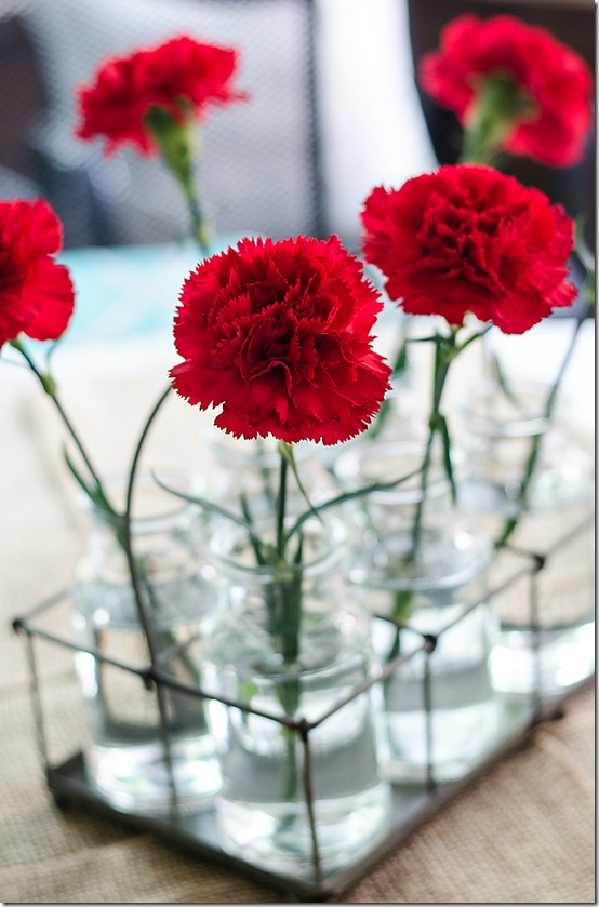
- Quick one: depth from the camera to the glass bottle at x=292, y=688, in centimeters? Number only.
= 62.4
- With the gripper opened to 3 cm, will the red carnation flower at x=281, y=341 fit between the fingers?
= No
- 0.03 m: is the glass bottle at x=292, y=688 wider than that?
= Yes
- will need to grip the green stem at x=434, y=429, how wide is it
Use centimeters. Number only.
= 0.4
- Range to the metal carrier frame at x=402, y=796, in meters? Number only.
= 0.669
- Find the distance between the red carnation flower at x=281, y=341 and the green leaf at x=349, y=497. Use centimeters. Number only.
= 8.6
